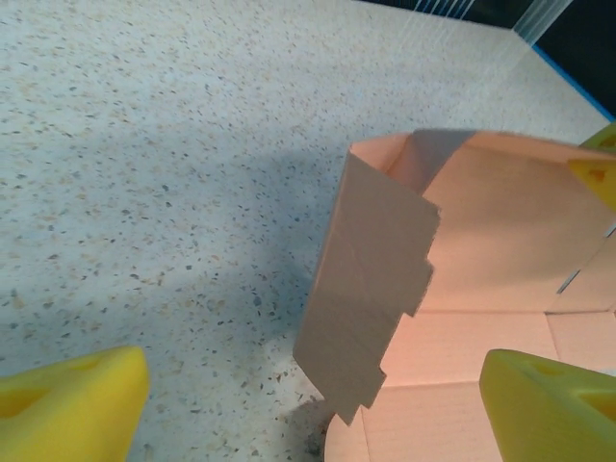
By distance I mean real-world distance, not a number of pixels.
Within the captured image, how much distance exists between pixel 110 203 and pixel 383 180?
0.150 meters

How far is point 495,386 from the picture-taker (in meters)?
0.086

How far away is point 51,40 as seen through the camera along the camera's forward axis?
0.246m

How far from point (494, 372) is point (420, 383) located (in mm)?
126

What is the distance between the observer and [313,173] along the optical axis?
0.264 metres

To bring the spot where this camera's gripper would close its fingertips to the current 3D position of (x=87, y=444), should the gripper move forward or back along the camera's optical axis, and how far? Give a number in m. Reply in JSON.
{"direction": "back", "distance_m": 0.022}

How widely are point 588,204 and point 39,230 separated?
27.8cm

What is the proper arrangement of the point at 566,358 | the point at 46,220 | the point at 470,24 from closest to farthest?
the point at 46,220 < the point at 566,358 < the point at 470,24

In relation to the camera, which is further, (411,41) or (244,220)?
(411,41)

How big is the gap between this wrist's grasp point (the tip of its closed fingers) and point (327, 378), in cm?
6.6

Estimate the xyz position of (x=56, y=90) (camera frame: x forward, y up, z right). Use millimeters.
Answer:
(224, 84, -152)

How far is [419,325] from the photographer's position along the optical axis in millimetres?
222

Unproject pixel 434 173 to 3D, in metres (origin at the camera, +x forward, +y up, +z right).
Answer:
(0.127, 0.019, 0.043)

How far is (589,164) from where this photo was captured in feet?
0.483

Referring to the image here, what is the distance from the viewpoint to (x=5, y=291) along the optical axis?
15.6 centimetres

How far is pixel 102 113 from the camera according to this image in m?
0.227

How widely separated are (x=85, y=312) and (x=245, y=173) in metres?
0.122

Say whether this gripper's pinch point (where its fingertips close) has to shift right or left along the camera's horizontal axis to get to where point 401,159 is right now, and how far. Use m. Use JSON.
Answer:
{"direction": "right", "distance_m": 0.035}

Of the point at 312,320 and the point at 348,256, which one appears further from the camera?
the point at 312,320

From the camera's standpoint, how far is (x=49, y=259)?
0.169 m

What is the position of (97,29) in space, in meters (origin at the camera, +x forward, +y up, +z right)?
(0.269, 0.146, -0.153)

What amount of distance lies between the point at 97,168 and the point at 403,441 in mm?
213

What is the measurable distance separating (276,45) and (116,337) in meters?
0.290

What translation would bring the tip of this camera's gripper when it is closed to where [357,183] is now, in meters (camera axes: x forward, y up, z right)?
(0.031, 0.050, 0.015)

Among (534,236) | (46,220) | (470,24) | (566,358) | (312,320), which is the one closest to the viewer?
(312,320)

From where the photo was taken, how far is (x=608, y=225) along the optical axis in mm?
214

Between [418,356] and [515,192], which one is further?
[418,356]
